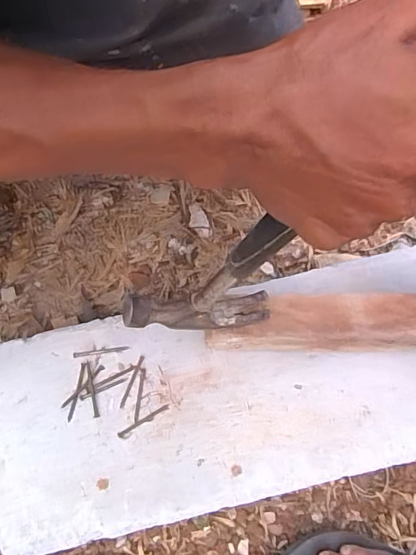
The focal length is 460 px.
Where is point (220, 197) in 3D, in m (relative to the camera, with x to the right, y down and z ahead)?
(0.013, -0.099, 0.584)

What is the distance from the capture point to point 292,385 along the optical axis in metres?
0.436

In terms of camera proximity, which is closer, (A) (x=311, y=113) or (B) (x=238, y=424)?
(A) (x=311, y=113)

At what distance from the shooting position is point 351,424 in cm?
42.9

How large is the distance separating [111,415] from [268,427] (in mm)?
146

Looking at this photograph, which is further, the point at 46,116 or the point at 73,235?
the point at 73,235

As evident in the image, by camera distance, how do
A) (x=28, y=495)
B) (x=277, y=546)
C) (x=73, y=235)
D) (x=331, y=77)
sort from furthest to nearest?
1. (x=73, y=235)
2. (x=277, y=546)
3. (x=28, y=495)
4. (x=331, y=77)

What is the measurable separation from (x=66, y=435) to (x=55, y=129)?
0.305 m

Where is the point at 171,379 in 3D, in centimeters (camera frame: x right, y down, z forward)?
(-3.7, 9.8, 43.0)

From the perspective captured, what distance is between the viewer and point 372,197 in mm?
195

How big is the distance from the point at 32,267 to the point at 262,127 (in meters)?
0.430

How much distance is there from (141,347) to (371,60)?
1.071 ft

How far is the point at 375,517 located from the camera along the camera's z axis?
1.645 feet

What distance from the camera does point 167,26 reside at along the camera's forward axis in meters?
0.349

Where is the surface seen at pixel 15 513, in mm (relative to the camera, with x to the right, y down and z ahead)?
(-171, 210, 381)

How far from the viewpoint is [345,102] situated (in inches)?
6.90

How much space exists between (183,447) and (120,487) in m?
0.067

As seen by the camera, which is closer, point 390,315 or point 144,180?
point 390,315

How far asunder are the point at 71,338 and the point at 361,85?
0.348 m

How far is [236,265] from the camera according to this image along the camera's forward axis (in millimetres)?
299

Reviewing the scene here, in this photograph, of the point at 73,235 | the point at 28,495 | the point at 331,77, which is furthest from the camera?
the point at 73,235

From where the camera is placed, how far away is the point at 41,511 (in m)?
0.382

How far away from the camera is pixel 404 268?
49.1 centimetres
